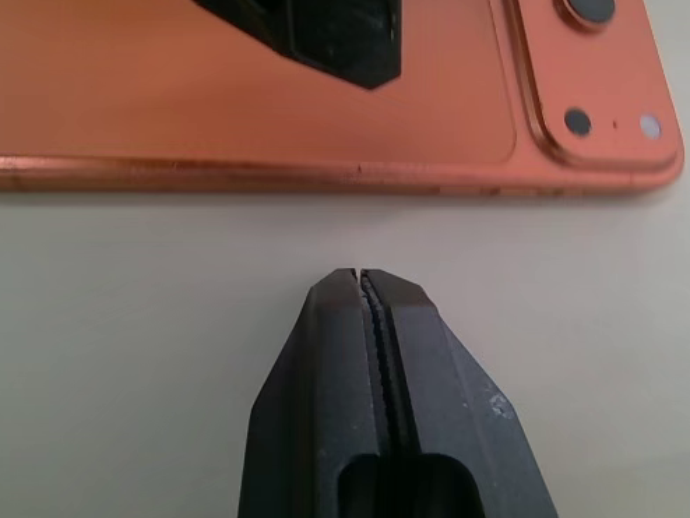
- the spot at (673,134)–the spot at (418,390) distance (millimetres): 116
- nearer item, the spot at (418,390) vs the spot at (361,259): spot at (418,390)
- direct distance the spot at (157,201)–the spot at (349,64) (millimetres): 43
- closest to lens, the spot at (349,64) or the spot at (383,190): spot at (349,64)
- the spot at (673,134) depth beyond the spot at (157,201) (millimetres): 43
